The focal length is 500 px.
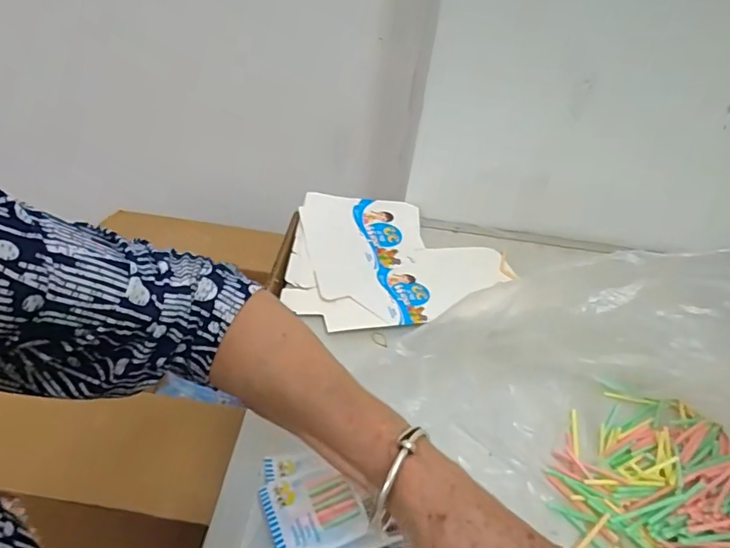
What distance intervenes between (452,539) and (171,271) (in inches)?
8.40

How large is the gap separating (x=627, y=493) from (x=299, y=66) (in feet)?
2.568

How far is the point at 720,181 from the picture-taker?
0.737 m

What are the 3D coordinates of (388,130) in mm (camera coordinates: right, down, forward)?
(41, -250, 873)

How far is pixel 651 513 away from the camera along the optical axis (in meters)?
0.393

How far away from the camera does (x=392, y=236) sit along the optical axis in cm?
68.3

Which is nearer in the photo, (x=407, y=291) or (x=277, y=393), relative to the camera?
(x=277, y=393)

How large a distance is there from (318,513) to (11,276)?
24.6 centimetres

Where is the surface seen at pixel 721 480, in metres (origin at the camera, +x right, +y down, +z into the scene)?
(0.303, 0.176, 0.426)

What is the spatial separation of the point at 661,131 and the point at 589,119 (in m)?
0.100

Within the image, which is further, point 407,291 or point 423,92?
point 423,92

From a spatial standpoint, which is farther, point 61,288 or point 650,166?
point 650,166

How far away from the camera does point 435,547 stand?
207mm

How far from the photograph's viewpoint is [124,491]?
50.2 cm

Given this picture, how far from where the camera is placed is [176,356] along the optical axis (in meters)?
0.322

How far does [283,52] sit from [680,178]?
66.7 centimetres

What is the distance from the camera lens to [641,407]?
507 mm

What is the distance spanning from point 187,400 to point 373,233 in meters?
0.313

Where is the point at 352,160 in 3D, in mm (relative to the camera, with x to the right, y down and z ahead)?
(-23, -212, 940)

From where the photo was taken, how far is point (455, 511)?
0.685 feet

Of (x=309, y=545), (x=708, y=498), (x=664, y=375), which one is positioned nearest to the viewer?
(x=309, y=545)

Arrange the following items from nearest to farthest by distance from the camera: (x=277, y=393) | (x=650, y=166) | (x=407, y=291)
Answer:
(x=277, y=393), (x=407, y=291), (x=650, y=166)

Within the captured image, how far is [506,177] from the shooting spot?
826mm
